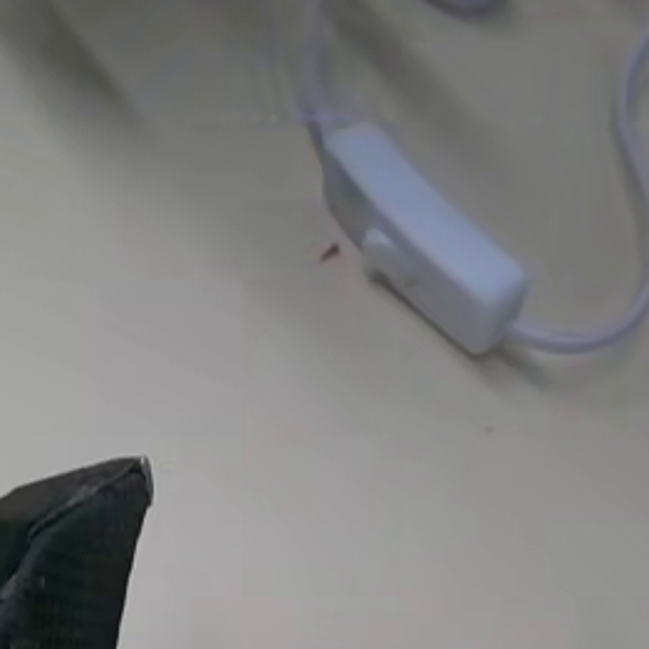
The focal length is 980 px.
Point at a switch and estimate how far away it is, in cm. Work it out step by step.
Location: (417, 251)
Edges: (318, 144), (507, 330)
Size in the image = √((507 - 318)² + (330 - 144)²) = 265 px
Actual size ≈ 6.6 cm
Depth = focal length × actual size / size in the image = 980 × 6.6 / 265 = 24.4 cm
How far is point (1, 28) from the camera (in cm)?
25.5
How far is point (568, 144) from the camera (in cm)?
27.1
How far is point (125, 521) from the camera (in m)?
0.095
